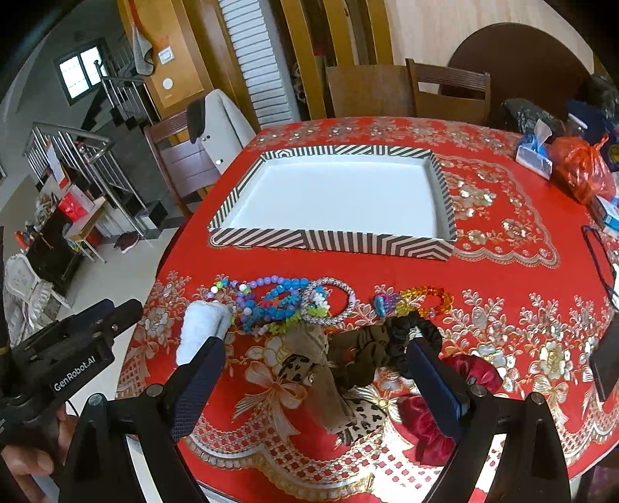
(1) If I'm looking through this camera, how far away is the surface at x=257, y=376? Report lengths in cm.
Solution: It's roughly 22.2 cm from the lens.
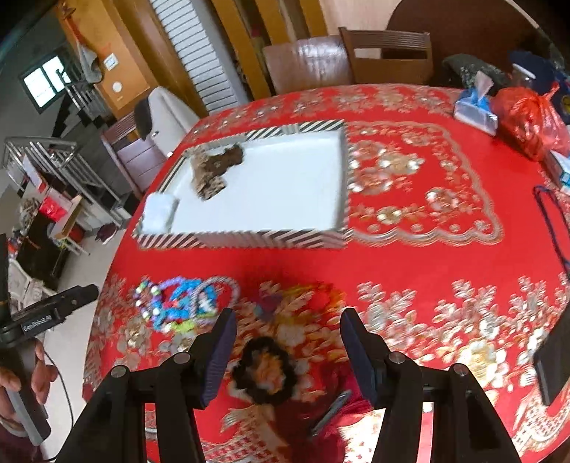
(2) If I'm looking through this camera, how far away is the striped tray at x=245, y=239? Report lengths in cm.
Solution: It's roughly 25.5 cm from the lens.
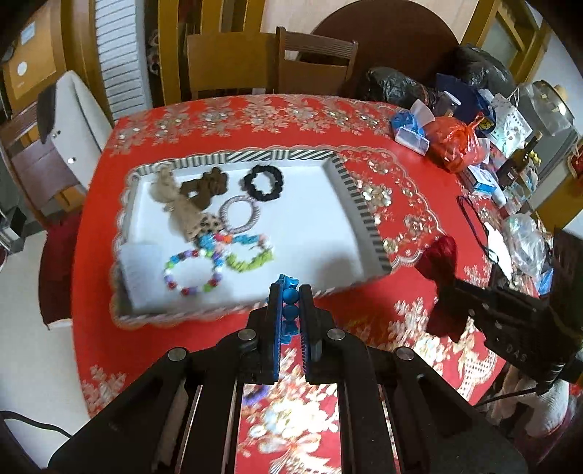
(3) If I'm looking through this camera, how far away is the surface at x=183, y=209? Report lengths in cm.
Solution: It's roughly 25.7 cm from the lens.
